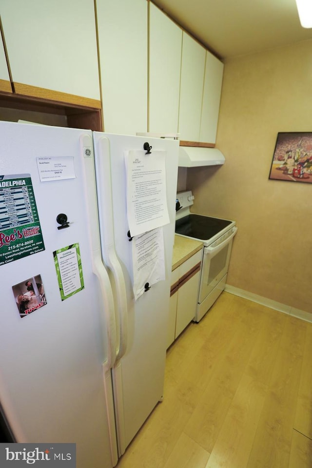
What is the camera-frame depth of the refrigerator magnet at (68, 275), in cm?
68.5
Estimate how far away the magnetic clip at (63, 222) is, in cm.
63.4
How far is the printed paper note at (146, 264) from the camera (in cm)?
101.1
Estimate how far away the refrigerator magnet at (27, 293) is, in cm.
60.0
